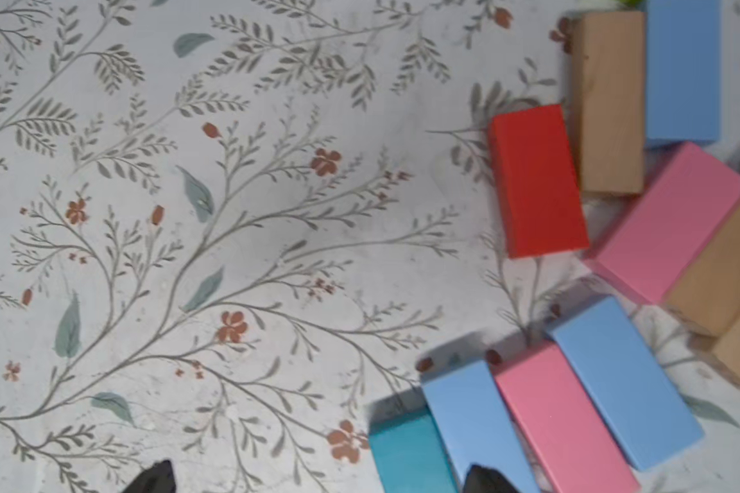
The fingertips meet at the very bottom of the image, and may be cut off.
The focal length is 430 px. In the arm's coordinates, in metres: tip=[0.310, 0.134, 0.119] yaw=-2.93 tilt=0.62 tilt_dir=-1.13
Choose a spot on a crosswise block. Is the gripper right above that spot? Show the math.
Crosswise block: pixel (404, 441)
Going straight down, the gripper lands at: (364, 396)
Offset right in the picture ≈ 0.018 m
Offset up in the picture ≈ -0.015 m
Picture right, in the arm's axes = (cos(yaw), sin(yaw)) = (cos(-2.93), sin(-2.93)) = (-0.978, -0.210)
Picture up, in the arm's axes = (-sin(yaw), cos(yaw)) = (0.210, -0.978)
Move = offset right × picture right + offset up × picture up = 0.018 × (-0.978, -0.210) + (-0.015) × (0.210, -0.978) = (-0.021, 0.011) m
Target = tip + move = (0.310, 0.134) + (-0.021, 0.011) = (0.289, 0.145) m
Length of the move = √((-0.021)² + 0.011²) = 0.024 m
Lined up (within 0.02 m)? 0.024 ≥ 0.02, so no
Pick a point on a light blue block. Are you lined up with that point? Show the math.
Light blue block: pixel (653, 425)
Going straight down, the gripper lands at: (364, 396)
Offset right in the picture ≈ 0.117 m
Offset up in the picture ≈ -0.005 m
Picture right, in the arm's axes = (cos(yaw), sin(yaw)) = (cos(-2.93), sin(-2.93)) = (-0.978, -0.210)
Picture up, in the arm's axes = (-sin(yaw), cos(yaw)) = (0.210, -0.978)
Move = offset right × picture right + offset up × picture up = 0.117 × (-0.978, -0.210) + (-0.005) × (0.210, -0.978) = (-0.115, -0.020) m
Target = tip + move = (0.310, 0.134) + (-0.115, -0.020) = (0.195, 0.114) m
Length of the move = √((-0.115)² + (-0.020)²) = 0.117 m
Lined up (within 0.02 m)? 0.117 ≥ 0.02, so no
